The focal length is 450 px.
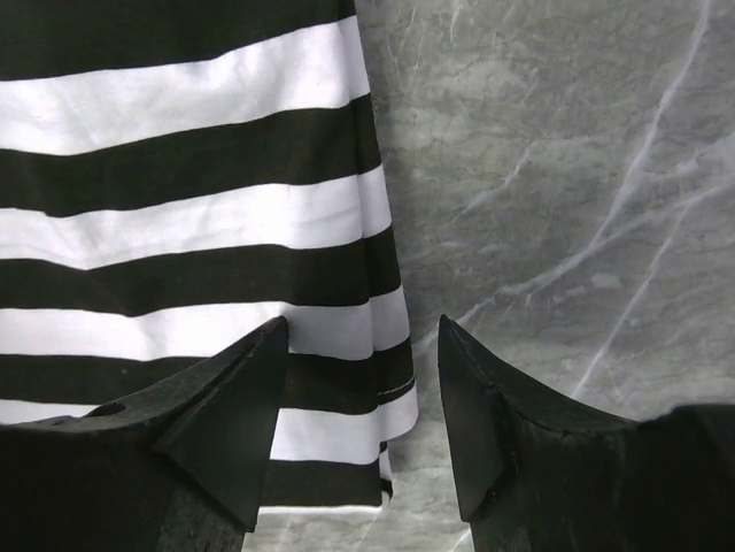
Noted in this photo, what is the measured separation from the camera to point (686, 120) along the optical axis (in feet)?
0.41

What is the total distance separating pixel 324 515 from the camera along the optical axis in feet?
0.69

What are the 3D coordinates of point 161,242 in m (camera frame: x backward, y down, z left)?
(-0.139, -0.010, 0.067)

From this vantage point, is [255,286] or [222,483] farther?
[255,286]

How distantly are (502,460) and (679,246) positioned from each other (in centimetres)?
10.9

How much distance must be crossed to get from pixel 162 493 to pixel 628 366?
0.15m

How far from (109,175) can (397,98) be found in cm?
8.5

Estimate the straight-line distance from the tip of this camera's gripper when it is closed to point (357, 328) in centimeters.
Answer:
0.8

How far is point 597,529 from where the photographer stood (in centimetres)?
4.7

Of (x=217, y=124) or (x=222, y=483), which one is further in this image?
(x=217, y=124)

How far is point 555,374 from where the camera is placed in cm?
16.3

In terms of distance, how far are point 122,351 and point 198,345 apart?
1.16 inches

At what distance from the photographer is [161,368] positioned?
0.525 feet

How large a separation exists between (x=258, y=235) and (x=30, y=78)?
6.6 cm

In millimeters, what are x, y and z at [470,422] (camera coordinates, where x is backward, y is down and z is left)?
(-94, 31, -20)

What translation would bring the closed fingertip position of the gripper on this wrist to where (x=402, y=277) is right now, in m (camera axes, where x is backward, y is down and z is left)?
(-0.008, -0.017, -0.014)

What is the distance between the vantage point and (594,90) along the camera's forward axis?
12.6 centimetres

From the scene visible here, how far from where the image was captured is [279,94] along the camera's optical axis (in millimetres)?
112

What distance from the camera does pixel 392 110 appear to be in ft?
0.45

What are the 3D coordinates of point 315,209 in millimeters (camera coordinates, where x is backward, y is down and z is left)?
(-128, -18, 17)

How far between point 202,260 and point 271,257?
0.02 meters

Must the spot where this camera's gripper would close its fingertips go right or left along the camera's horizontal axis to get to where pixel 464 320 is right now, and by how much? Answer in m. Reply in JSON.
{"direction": "right", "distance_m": 0.036}

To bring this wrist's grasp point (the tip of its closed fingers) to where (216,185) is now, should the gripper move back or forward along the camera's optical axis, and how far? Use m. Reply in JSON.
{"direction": "back", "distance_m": 0.020}

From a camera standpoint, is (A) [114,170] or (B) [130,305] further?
(B) [130,305]

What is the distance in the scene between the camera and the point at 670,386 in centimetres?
15.9

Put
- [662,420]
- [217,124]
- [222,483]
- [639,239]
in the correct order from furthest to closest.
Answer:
[639,239] → [217,124] → [222,483] → [662,420]

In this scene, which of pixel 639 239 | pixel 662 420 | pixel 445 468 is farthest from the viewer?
pixel 445 468
